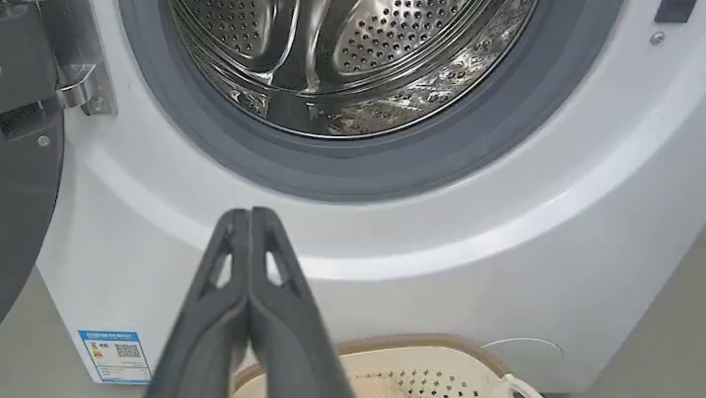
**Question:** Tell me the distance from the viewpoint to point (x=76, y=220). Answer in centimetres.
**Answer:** 39.0 centimetres

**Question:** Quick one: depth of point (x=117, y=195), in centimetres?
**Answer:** 37.8 centimetres

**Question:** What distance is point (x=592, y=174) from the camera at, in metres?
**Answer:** 0.426 metres

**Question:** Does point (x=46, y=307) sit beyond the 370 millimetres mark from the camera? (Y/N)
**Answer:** Y

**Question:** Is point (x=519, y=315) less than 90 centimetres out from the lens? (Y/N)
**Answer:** Y

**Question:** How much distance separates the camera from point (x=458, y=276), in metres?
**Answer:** 0.470 metres

